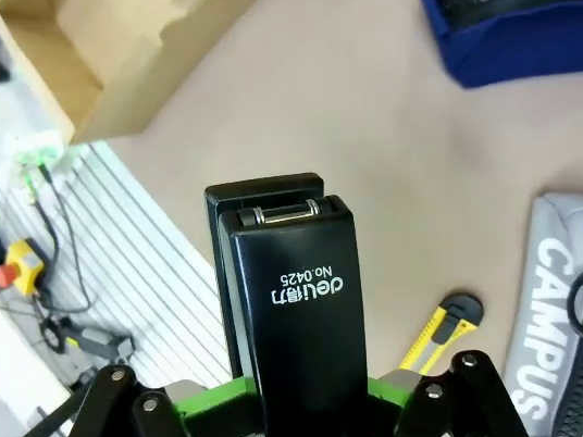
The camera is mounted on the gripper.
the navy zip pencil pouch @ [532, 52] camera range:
8 in
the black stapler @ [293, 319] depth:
4 in
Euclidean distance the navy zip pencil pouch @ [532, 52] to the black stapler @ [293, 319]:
9 in
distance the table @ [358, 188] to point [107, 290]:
20 in
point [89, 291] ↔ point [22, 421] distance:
18 in
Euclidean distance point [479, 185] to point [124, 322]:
23 in
